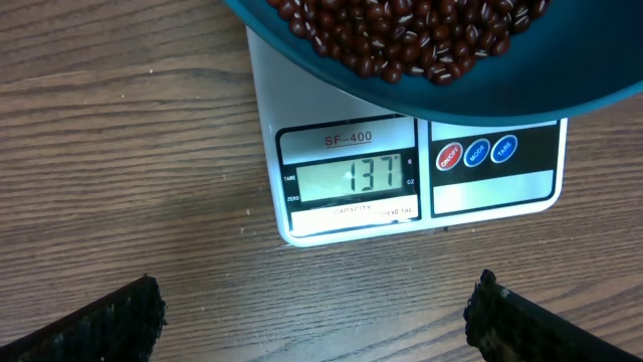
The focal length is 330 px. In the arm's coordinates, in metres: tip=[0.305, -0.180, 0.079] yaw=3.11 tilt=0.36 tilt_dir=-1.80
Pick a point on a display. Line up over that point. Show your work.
Display: pixel (349, 177)
Where the gripper would land: (309, 233)
Offset right in the image ≈ 0.019 m
Offset up in the image ≈ 0.030 m
Image right, in the arm's axes = (cos(yaw), sin(yaw)) = (cos(3.11), sin(3.11)) = (-1.000, 0.032)
Image up, in the arm's axes = (-sin(yaw), cos(yaw)) = (-0.032, -1.000)
Move = offset right × image right + offset up × image up = 0.019 × (-1.000, 0.032) + 0.030 × (-0.032, -1.000) = (-0.020, -0.029) m
Target = tip + move = (0.305, -0.180) + (-0.020, -0.029) = (0.285, -0.209) m
Distance to move = √((-0.020)² + (-0.029)²) = 0.035 m
Lined up before moving (within 0.02 m)? 0.035 ≥ 0.02, so no
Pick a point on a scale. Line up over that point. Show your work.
Scale: pixel (380, 172)
Where the gripper would land: (309, 233)
Offset right in the image ≈ 0.035 m
Offset up in the image ≈ 0.032 m
Image right, in the arm's axes = (cos(yaw), sin(yaw)) = (cos(3.11), sin(3.11)) = (-1.000, 0.032)
Image up, in the arm's axes = (-sin(yaw), cos(yaw)) = (-0.032, -1.000)
Move = offset right × image right + offset up × image up = 0.035 × (-1.000, 0.032) + 0.032 × (-0.032, -1.000) = (-0.036, -0.031) m
Target = tip + move = (0.305, -0.180) + (-0.036, -0.031) = (0.269, -0.211) m
Distance to move = √((-0.036)² + (-0.031)²) = 0.048 m
Lined up before moving (within 0.02 m)? 0.048 ≥ 0.02, so no
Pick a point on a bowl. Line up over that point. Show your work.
Bowl: pixel (568, 70)
Where the gripper would land: (309, 233)
Offset right in the image ≈ 0.079 m
Offset up in the image ≈ 0.070 m
Image right, in the arm's axes = (cos(yaw), sin(yaw)) = (cos(3.11), sin(3.11)) = (-1.000, 0.032)
Image up, in the arm's axes = (-sin(yaw), cos(yaw)) = (-0.032, -1.000)
Move = offset right × image right + offset up × image up = 0.079 × (-1.000, 0.032) + 0.070 × (-0.032, -1.000) = (-0.081, -0.067) m
Target = tip + move = (0.305, -0.180) + (-0.081, -0.067) = (0.224, -0.247) m
Distance to move = √((-0.081)² + (-0.067)²) = 0.105 m
Lined up before moving (within 0.02 m)? 0.105 ≥ 0.02, so no
